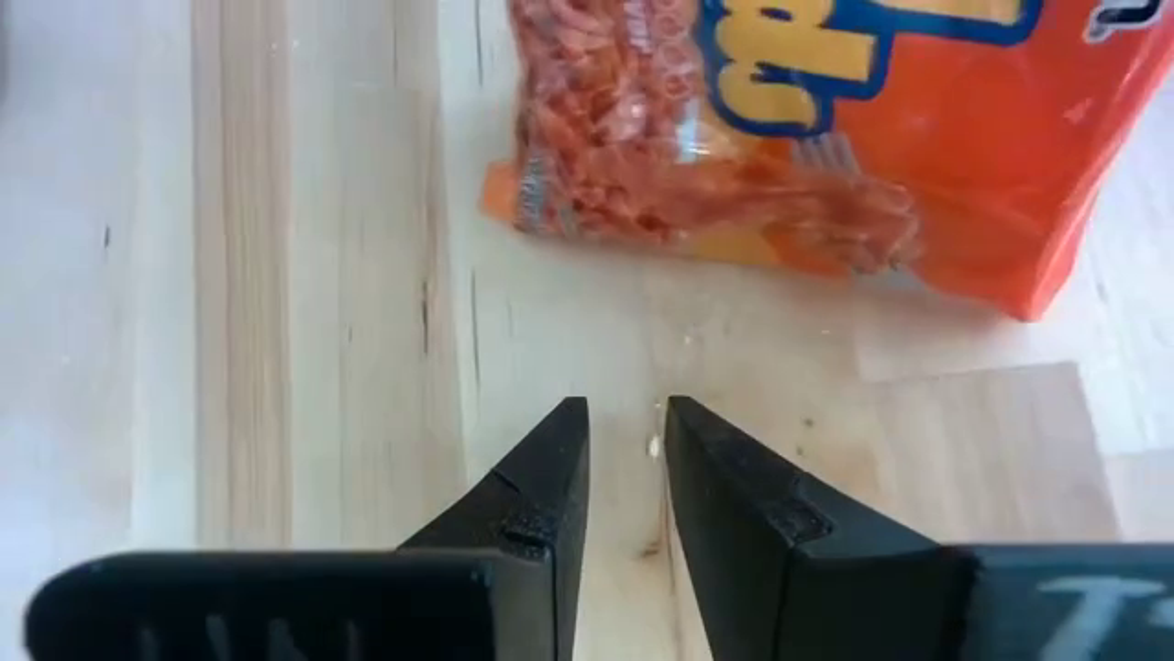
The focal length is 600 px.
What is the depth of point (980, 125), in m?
0.09
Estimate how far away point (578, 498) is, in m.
0.08
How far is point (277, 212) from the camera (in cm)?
15.6
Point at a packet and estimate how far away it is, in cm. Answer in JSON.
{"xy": [841, 138], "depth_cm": 9.5}
